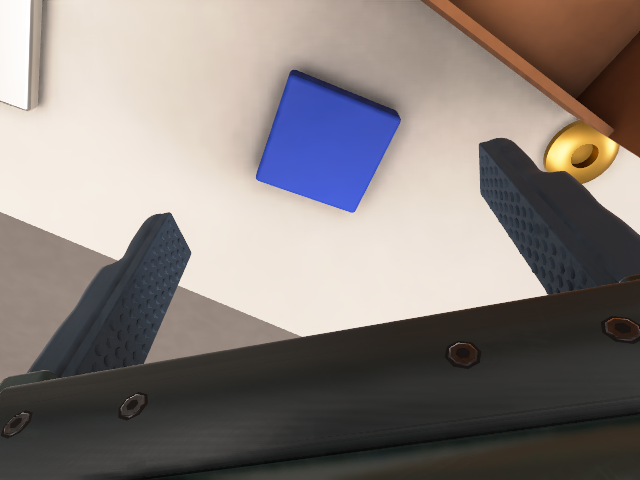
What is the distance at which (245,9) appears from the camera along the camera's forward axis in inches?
6.35

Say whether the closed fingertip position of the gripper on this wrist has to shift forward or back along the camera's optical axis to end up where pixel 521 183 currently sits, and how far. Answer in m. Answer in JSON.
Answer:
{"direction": "back", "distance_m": 0.039}

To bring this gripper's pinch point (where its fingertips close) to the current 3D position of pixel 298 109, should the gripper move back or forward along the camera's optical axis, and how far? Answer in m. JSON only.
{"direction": "forward", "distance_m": 0.019}

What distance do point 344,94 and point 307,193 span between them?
0.047m

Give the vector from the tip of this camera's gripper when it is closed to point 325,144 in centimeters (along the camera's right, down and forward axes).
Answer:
(0.1, -2.7, 2.8)

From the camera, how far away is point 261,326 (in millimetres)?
1363

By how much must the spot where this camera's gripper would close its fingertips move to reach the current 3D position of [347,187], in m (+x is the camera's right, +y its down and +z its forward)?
(0.012, -0.010, 0.039)

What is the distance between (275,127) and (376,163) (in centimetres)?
4.7

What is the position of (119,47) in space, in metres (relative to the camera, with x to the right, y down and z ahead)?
(-0.081, -0.078, 0.169)

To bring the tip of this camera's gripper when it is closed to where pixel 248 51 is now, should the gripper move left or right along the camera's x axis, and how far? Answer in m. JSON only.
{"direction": "left", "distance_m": 0.030}

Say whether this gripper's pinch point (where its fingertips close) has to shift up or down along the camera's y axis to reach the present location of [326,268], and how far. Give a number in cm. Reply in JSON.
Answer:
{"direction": "down", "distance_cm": 3.0}

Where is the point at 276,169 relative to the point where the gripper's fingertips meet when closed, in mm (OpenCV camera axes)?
(-21, -18, 34)

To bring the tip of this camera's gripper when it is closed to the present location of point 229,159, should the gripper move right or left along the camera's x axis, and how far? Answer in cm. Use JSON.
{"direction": "left", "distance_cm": 4.4}

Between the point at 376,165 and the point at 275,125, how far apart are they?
4.7 centimetres

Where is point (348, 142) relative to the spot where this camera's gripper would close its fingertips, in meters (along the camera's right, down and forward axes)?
(0.011, -0.028, 0.027)

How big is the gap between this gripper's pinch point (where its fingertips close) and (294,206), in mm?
61

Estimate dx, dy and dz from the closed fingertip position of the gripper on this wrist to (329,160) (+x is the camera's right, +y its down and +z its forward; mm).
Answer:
(3, -21, 32)

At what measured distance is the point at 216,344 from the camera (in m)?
1.413

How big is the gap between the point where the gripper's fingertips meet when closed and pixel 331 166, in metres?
0.039

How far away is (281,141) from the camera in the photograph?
0.179m
